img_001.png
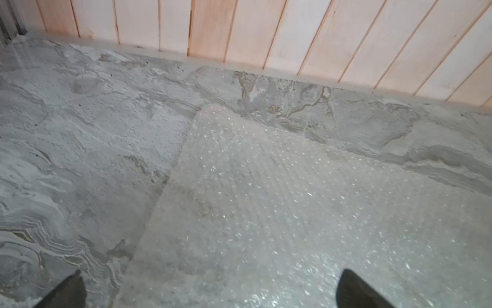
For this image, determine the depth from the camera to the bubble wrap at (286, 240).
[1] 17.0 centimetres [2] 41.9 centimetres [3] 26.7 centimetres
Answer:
[3] 26.7 centimetres
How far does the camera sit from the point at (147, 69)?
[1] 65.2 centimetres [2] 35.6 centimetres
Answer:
[2] 35.6 centimetres
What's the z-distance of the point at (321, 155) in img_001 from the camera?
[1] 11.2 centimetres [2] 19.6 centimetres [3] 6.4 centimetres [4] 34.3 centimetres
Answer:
[4] 34.3 centimetres
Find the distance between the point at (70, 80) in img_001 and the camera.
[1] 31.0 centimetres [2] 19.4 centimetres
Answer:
[1] 31.0 centimetres
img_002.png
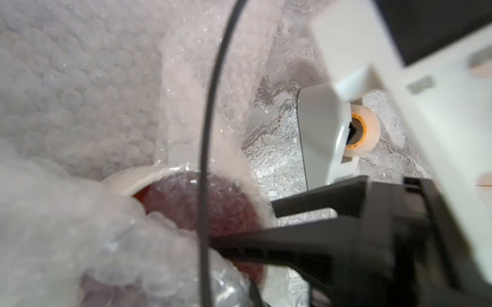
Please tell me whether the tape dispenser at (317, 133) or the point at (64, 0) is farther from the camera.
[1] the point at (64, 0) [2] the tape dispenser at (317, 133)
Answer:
[2] the tape dispenser at (317, 133)
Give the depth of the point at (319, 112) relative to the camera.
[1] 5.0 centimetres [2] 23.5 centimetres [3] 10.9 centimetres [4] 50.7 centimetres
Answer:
[2] 23.5 centimetres
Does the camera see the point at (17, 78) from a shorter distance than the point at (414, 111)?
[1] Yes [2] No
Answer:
[2] No
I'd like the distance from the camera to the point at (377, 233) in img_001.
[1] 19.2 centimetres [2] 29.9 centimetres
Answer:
[2] 29.9 centimetres
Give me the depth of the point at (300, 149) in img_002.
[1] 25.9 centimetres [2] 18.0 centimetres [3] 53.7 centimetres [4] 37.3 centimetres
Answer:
[1] 25.9 centimetres
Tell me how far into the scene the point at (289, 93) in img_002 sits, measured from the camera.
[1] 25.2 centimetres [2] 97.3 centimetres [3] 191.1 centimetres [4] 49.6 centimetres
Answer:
[1] 25.2 centimetres
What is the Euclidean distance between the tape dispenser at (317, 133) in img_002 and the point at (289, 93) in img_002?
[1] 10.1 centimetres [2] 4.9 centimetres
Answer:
[2] 4.9 centimetres
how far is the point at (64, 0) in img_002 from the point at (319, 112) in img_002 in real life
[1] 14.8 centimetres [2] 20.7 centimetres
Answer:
[2] 20.7 centimetres
